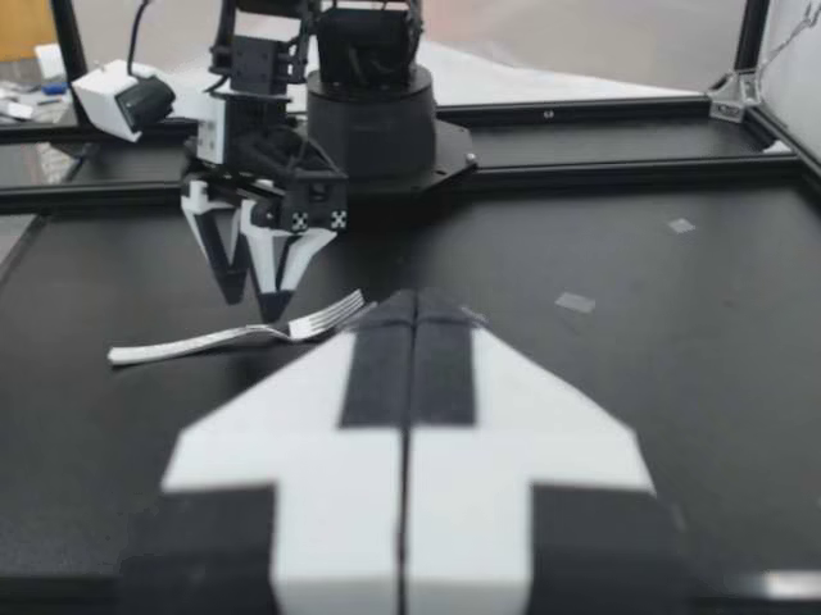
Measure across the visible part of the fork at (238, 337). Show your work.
Physical span ≈ 18.9 cm
Opposite edges: (117, 366), (362, 308)
Span in pixels = √((362 − 117)² + (366 − 308)²) = 252 px
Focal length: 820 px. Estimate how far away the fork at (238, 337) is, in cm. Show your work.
Distance from the camera = focal length × physical span / span in pixels = 820 × 18.9 / 252 = 61.5 cm
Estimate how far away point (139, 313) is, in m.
0.659
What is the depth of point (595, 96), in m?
1.079
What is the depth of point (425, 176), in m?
0.805
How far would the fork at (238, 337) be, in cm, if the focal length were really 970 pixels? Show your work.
Distance from the camera = focal length × physical span / span in pixels = 970 × 18.9 / 252 = 72.8 cm
